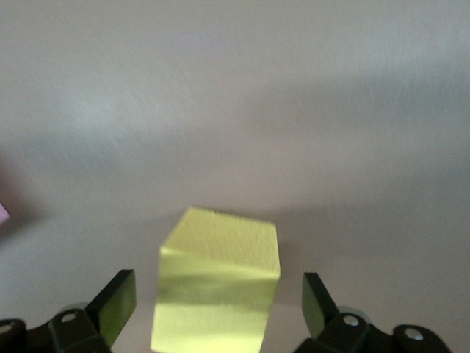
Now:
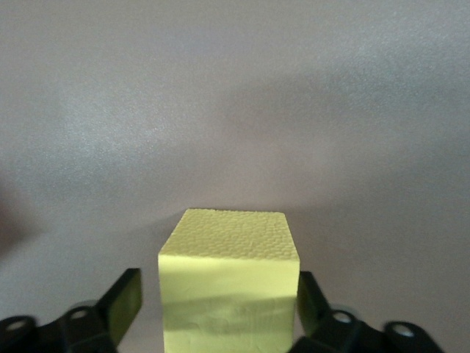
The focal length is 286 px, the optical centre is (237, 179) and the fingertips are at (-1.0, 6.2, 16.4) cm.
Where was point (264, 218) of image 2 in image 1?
[256, 227]
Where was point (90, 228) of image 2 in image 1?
[93, 217]
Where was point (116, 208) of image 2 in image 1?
[119, 200]
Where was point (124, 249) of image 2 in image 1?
[125, 240]
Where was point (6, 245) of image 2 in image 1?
[15, 225]
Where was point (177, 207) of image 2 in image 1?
[179, 202]
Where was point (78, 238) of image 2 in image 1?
[81, 225]
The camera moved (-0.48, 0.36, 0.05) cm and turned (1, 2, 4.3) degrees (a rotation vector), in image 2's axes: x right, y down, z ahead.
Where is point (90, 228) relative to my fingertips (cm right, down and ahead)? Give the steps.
In image 1: (93, 217)
Lens distortion: small
With the camera's turn undone = (93, 217) rotated by (-1, -2, -4.3) degrees = (83, 234)
Shift in x = 83 - 90 = -7 px, too small to triangulate
Estimated depth: about 18.3 cm
Right of the camera = (x - centre x) * depth / focal length = (90 - 237) * 18.3 / 286 = -9.4 cm
Down from the camera = (y - centre y) * depth / focal length = (228 - 179) * 18.3 / 286 = 3.1 cm
From the fingertips = (right, down, depth) - fingertips = (-9.4, 3.1, 18.3) - (-1.0, 6.2, 16.4) = (-8.4, -3.1, 1.9) cm
If I closed now, would that point be between the fingertips? no
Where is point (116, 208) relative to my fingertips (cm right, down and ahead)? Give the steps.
In image 1: (119, 200)
Lens distortion: small
With the camera's turn undone = (119, 200) rotated by (-1, -2, -4.3) degrees = (109, 215)
Shift in x = 109 - 116 = -7 px, too small to triangulate
Estimated depth: about 18.0 cm
Right of the camera = (x - centre x) * depth / focal length = (116 - 237) * 18.0 / 286 = -7.6 cm
Down from the camera = (y - centre y) * depth / focal length = (208 - 179) * 18.0 / 286 = 1.8 cm
From the fingertips = (right, down, depth) - fingertips = (-7.6, 1.8, 18.0) - (-1.0, 6.2, 16.4) = (-6.6, -4.4, 1.6) cm
If I closed now, would that point be between the fingertips? no
